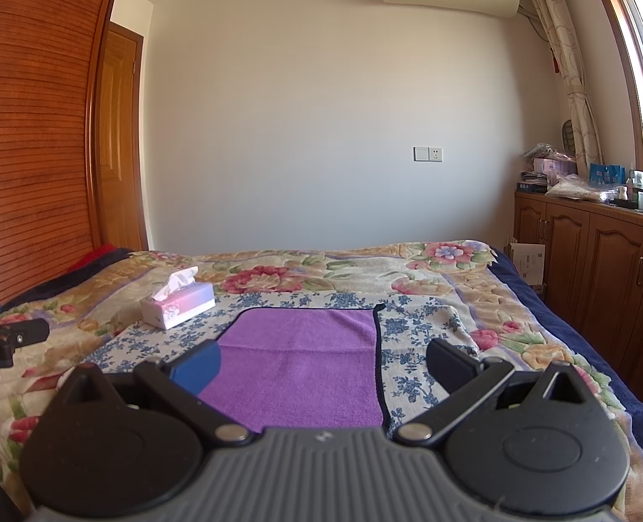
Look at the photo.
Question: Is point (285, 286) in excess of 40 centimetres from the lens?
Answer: Yes

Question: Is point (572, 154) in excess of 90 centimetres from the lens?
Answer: Yes

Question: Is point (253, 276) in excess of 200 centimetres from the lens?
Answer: No

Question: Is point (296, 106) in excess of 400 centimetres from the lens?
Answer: No

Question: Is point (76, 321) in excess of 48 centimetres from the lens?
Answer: Yes

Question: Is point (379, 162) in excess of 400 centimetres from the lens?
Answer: No

